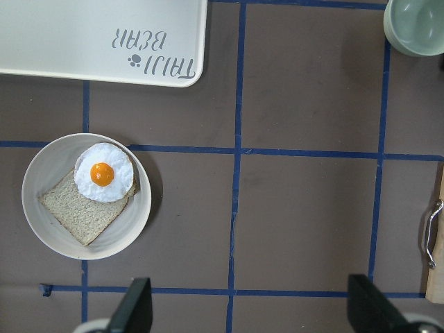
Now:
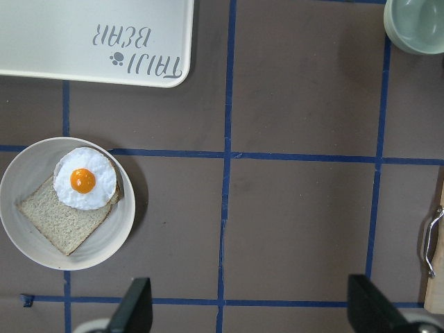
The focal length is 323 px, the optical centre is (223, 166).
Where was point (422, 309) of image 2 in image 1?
[423, 299]
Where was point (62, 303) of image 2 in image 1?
[79, 293]
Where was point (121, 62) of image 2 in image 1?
[138, 64]
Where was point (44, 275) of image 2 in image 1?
[62, 265]
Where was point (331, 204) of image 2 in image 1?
[336, 197]
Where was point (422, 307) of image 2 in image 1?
[423, 297]
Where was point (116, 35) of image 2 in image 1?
[134, 39]
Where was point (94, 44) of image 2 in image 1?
[113, 46]
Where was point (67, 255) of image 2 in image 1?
[86, 245]
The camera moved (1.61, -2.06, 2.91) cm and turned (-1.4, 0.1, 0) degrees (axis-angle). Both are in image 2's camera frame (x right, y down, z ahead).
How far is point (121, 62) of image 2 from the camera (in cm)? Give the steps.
In image 1: (138, 64)
Lens distortion: small
With the camera's turn undone = (138, 64) rotated by (1.4, -0.1, 0) degrees = (137, 55)
Parallax in x = 137 - 121 = 16 px
Pixels from centre = 137 - 223 = -86 px
Depth = (focal length * move right - pixels from centre * move ahead) / parallax = (323 * 1.61 - (-86) * 2.91) / 16 = (520.03 - (-250.26)) / 16 = 770.29 / 16 = 48.1 cm
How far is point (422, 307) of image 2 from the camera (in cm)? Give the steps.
In image 1: (423, 297)
Lens distortion: small
With the camera's turn undone = (423, 297) rotated by (1.4, -0.1, 0) degrees = (420, 288)
Parallax in y = 288 - 307 = -19 px
Pixels from centre = 288 - 166 = 122 px
Depth = (focal length * move down - pixels from centre * move ahead) / parallax = (323 * (-2.06) - 122 * 2.91) / (-19) = (-665.38 - 355.02) / (-19) = -1020.4 / (-19) = 53.7 cm
